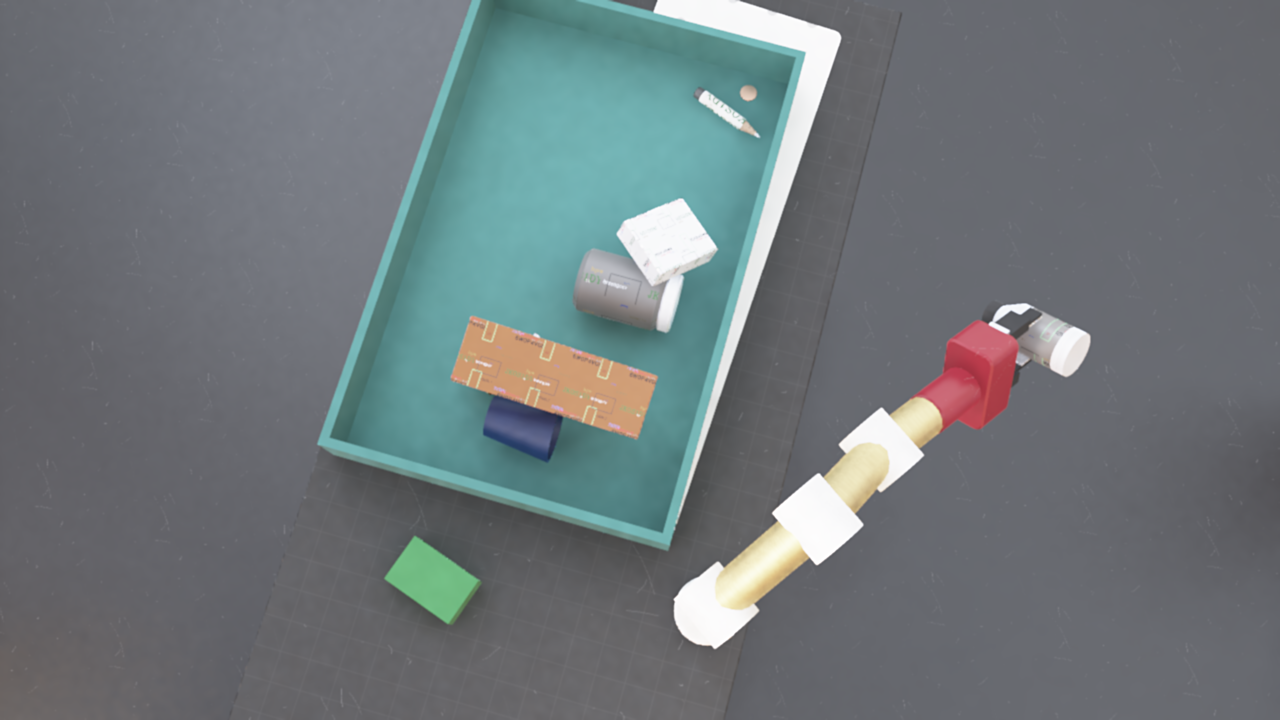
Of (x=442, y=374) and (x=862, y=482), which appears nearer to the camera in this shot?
(x=862, y=482)

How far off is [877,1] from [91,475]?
5.240ft

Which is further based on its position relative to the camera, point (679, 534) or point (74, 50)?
point (74, 50)

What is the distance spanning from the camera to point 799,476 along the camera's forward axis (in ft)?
6.831

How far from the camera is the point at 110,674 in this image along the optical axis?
2.013m

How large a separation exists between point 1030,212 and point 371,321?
126.8cm

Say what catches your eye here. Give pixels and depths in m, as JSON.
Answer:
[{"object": "box", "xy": [666, 241], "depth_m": 1.406}]

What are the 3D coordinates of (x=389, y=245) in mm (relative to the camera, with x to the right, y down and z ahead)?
(-284, -130, 1425)

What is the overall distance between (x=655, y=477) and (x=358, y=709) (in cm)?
41.6

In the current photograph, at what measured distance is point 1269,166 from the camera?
2204 millimetres

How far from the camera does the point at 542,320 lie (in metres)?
1.479

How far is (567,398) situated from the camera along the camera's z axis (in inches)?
52.10

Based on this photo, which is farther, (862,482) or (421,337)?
(421,337)

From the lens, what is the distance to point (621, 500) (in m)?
1.430

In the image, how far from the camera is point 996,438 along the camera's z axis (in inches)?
82.50

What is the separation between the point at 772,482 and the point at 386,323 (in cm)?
48.7

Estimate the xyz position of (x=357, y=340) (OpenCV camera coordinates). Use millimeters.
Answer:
(-315, -22, 1400)

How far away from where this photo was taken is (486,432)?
1.403 m
